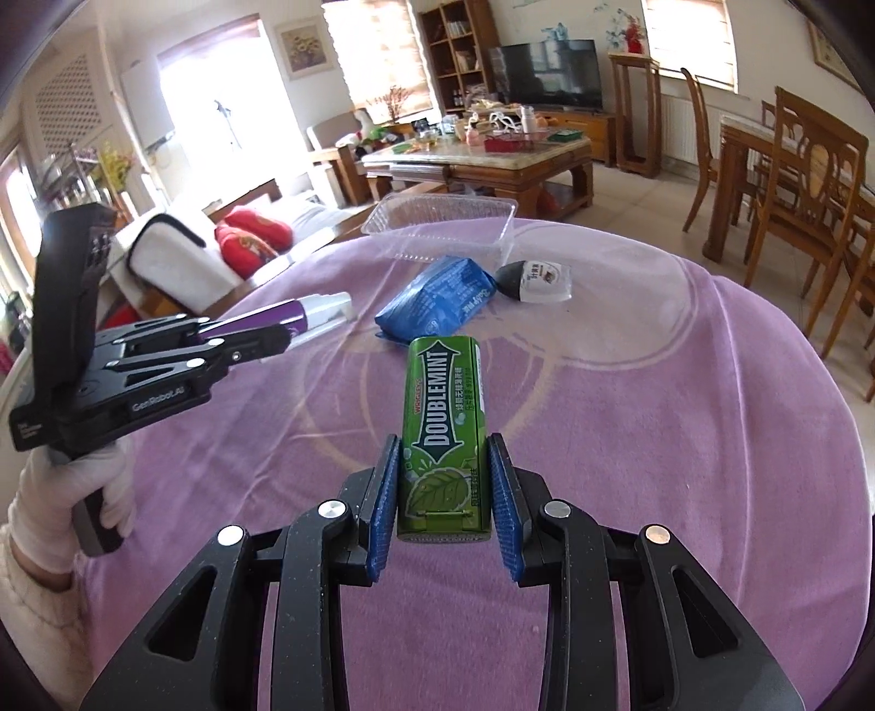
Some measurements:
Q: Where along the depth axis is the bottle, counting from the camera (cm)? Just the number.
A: 17.9
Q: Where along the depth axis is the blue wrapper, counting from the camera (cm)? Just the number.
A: 19.7
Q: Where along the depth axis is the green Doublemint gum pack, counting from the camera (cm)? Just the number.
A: 11.3
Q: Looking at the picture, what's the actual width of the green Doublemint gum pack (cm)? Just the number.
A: 2.8
